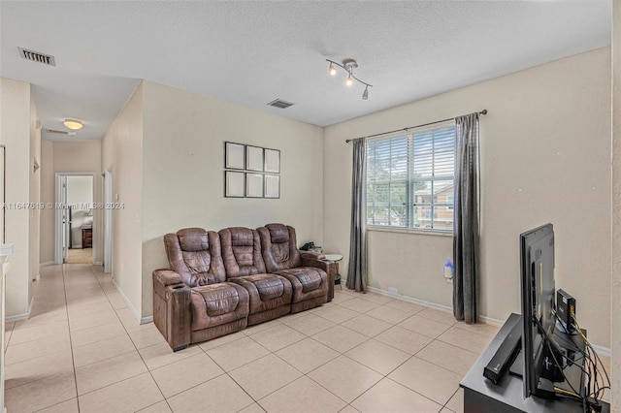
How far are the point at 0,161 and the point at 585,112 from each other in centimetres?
620

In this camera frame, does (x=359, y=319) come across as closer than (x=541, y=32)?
No

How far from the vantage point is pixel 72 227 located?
938cm

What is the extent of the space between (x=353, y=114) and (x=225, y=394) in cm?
407

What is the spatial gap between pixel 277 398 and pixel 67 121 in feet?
17.7

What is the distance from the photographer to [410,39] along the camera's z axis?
259cm

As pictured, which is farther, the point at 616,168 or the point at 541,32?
the point at 541,32

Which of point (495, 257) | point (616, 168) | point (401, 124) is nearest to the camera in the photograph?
point (616, 168)

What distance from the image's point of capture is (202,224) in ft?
13.0

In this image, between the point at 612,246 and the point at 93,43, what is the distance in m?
3.68

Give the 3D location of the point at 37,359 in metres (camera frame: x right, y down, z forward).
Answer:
(-2.43, 1.36, 2.63)

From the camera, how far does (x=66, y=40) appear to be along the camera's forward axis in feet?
8.58

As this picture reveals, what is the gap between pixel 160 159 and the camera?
11.8ft

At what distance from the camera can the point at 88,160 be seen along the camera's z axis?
679 centimetres

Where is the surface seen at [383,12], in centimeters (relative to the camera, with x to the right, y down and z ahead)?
(55, -147, 224)

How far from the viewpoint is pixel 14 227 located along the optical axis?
11.5ft

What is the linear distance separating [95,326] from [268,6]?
3.74 metres

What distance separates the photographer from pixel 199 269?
358 cm

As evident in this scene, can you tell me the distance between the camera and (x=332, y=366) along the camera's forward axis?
254 cm

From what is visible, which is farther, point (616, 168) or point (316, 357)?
point (316, 357)

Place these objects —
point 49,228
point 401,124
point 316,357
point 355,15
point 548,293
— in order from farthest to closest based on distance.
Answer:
point 49,228 > point 401,124 > point 316,357 > point 355,15 > point 548,293

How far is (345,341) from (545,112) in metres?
3.12

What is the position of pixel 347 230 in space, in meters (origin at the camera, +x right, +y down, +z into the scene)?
(0.64, 0.41, 5.05)
